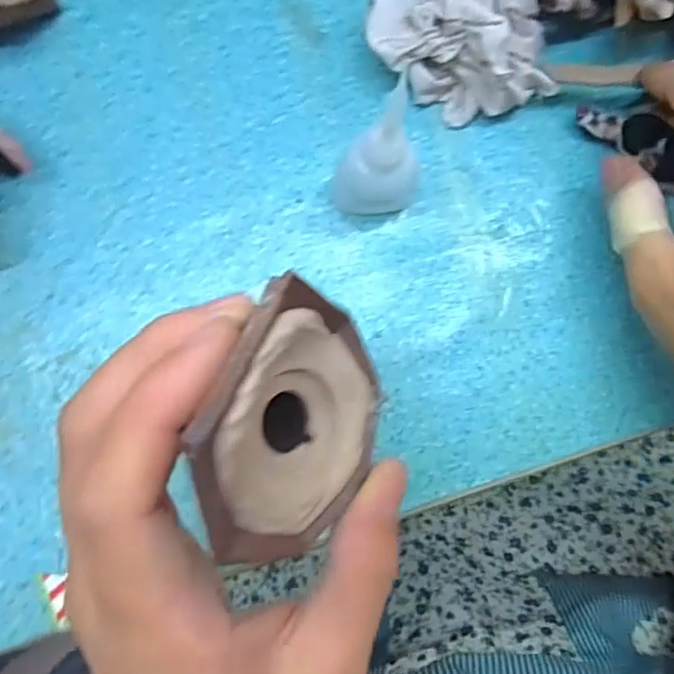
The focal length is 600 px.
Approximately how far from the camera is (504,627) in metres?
0.35

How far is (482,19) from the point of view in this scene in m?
0.23

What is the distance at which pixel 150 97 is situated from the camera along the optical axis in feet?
0.89

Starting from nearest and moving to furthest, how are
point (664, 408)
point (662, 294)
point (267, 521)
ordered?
point (267, 521)
point (662, 294)
point (664, 408)

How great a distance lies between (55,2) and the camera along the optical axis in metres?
0.27

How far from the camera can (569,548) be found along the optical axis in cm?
41.5

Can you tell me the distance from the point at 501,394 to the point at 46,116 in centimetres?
23.5

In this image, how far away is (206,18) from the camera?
10.74 inches

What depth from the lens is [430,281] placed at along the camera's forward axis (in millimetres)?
265

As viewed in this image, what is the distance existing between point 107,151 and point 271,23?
0.09 metres

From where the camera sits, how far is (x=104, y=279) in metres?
0.27

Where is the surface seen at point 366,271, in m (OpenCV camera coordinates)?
(0.014, -0.029, 0.266)

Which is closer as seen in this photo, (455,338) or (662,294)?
(662,294)

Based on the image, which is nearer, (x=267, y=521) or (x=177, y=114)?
(x=267, y=521)

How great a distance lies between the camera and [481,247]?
0.873 ft

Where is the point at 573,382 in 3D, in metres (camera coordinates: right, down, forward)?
(0.106, 0.020, 0.263)

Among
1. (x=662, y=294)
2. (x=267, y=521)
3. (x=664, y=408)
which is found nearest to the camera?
(x=267, y=521)

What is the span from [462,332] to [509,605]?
0.21 m

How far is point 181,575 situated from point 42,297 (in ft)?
0.59

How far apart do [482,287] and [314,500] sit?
0.495ft

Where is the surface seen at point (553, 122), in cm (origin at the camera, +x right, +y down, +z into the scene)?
(9.9, -9.7, 26.9)

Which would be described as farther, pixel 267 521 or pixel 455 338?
pixel 455 338

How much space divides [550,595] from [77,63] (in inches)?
15.56
